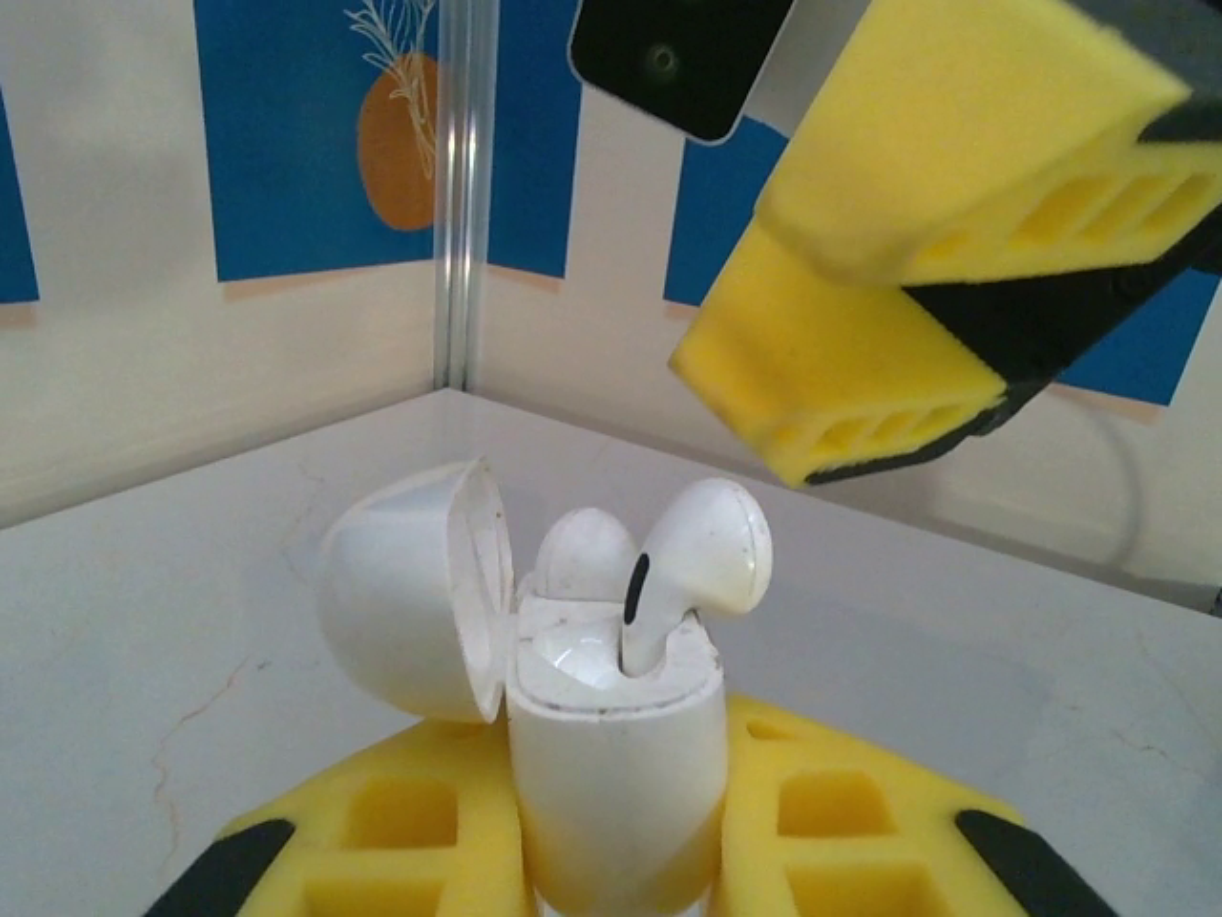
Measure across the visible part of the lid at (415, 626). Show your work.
Actual size: about 2.2 cm
Edges: (415, 476), (415, 713)
Apparent size = 713 - 476 = 237 px
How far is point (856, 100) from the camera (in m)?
0.081
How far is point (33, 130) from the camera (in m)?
0.448
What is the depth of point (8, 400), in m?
0.470
